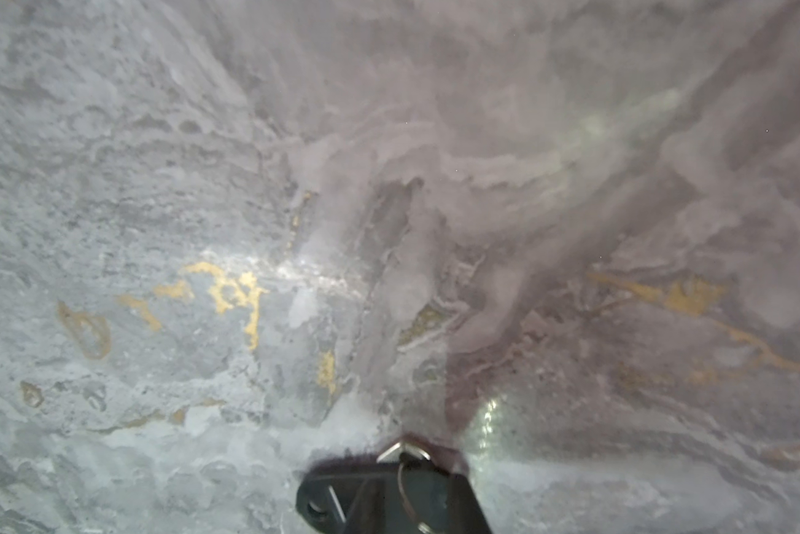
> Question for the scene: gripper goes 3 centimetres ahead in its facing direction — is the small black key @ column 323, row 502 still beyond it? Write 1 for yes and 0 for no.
0
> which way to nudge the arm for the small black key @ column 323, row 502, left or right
left
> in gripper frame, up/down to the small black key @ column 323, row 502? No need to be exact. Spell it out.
two centimetres down
